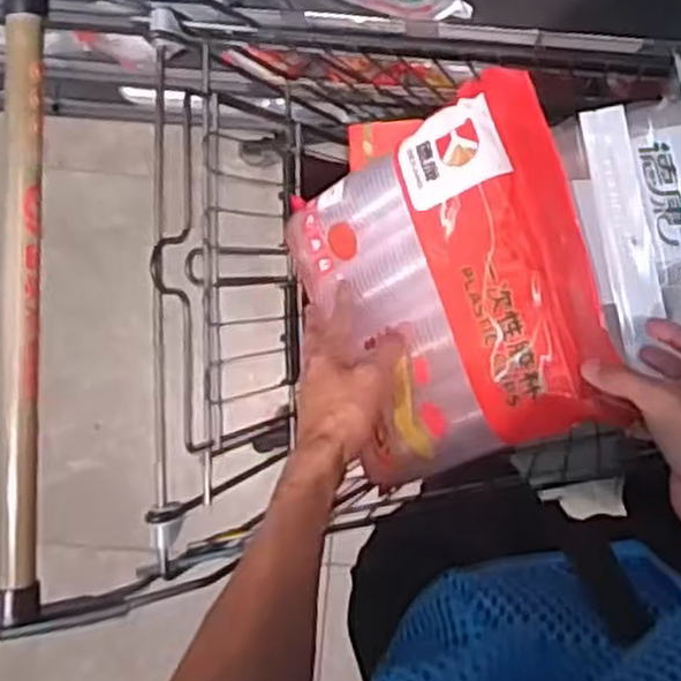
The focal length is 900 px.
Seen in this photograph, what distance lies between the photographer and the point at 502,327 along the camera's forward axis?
681 millimetres

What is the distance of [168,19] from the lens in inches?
27.71

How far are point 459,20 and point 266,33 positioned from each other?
181 mm

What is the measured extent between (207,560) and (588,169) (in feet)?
1.432

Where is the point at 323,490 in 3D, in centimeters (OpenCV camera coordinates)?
(-0.8, 9.5, 63.7)

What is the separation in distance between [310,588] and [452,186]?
305 millimetres

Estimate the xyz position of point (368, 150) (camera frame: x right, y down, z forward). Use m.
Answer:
(0.029, -0.195, 0.904)

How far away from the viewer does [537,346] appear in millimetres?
663

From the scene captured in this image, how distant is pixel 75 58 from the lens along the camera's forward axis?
1101 mm

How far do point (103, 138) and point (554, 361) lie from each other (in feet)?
3.380

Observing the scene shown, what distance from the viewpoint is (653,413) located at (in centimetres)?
56.9

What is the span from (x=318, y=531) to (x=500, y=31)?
45.5 centimetres

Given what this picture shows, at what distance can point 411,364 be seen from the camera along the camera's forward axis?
0.739m

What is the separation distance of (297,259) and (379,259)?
96 mm

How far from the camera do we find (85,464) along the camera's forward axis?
159.6cm

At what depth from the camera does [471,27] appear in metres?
0.786

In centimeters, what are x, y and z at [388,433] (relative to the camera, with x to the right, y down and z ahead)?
(4.3, 7.3, 77.2)

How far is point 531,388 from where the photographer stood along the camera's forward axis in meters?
0.667
